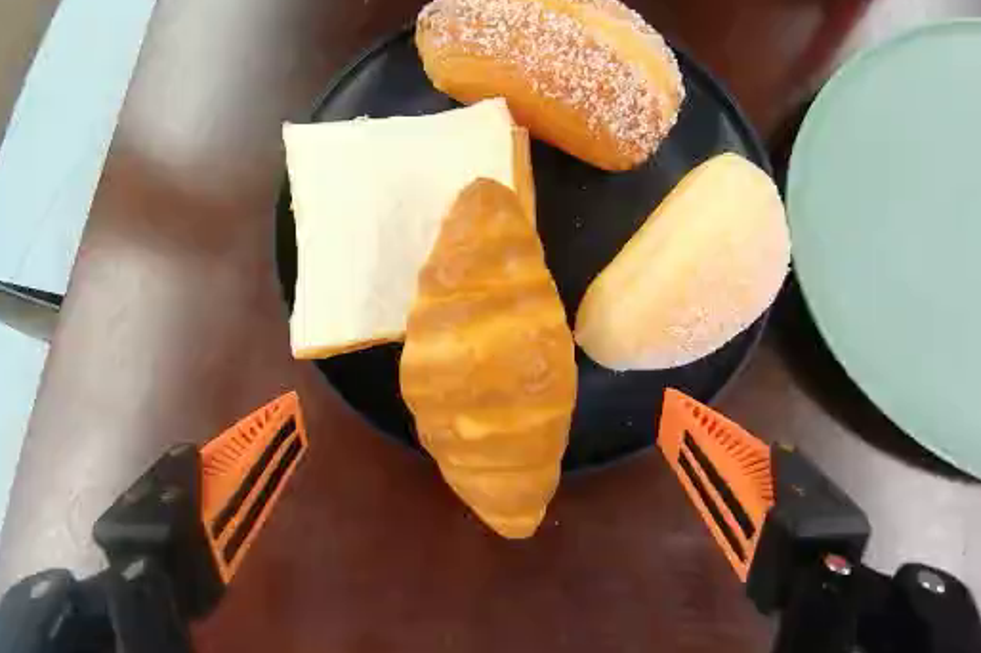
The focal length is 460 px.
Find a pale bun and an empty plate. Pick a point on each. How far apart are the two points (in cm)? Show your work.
Pale bun: pixel (693, 264), depth ~ 18.6 cm
Empty plate: pixel (951, 256), depth ~ 23.4 cm
Offset across the image ~ 16.1 cm
Depth offset = 23.4 - 18.6 = 4.8 cm
Total distance = sqrt(offset across the image**2 + depth offset**2) = sqrt(16.1**2 + 4.8**2) = 16.8 cm
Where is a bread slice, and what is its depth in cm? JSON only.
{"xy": [359, 226], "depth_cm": 20.9}
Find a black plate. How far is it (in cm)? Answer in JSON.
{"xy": [730, 128], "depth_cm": 24.6}
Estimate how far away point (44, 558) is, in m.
0.223
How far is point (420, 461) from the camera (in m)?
0.227
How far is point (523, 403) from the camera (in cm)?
16.1
